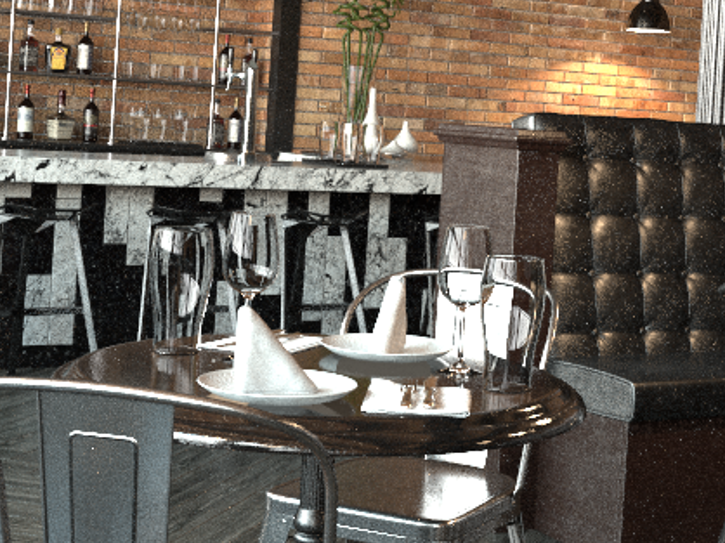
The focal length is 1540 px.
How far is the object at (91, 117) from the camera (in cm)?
850.0
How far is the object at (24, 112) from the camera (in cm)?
831.3
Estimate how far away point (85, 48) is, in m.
8.436
